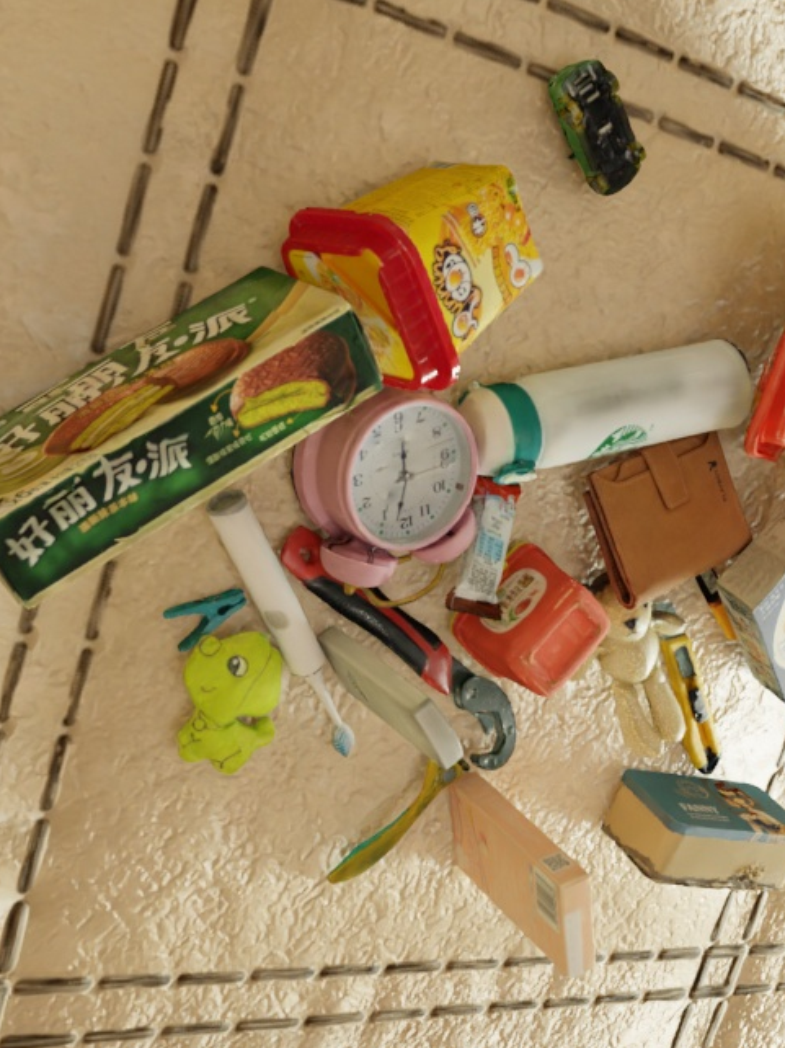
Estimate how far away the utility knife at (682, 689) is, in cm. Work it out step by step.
Edges: (665, 606), (707, 773)
True size across the line of sight: about 14.2 cm
Size in the image = sqrt((707 - 665)^2 + (773 - 606)^2) = 172 px
Focal length: about 1500 px
Depth = focal length * true size / size in the image = 1500 * 14.2 / 172 = 123.8 cm
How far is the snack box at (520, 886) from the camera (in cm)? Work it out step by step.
Edges: (445, 788), (593, 943)
True size across the line of sight: about 15.6 cm
Size in the image = sqrt((593 - 445)^2 + (943 - 788)^2) = 214 px
Depth = focal length * true size / size in the image = 1500 * 15.6 / 214 = 109.3 cm
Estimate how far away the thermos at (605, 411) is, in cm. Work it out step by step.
Edges: (473, 435), (753, 383)
True size across the line of sight: about 19.9 cm
Size in the image = sqrt((753 - 473)^2 + (435 - 383)^2) = 285 px
Depth = focal length * true size / size in the image = 1500 * 19.9 / 285 = 104.7 cm
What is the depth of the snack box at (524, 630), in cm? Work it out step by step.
Edges: (505, 563), (599, 646)
True size across the line of sight: about 9.0 cm
Size in the image = sqrt((599 - 505)^2 + (646 - 563)^2) = 125 px
Depth = focal length * true size / size in the image = 1500 * 9.0 / 125 = 108.0 cm
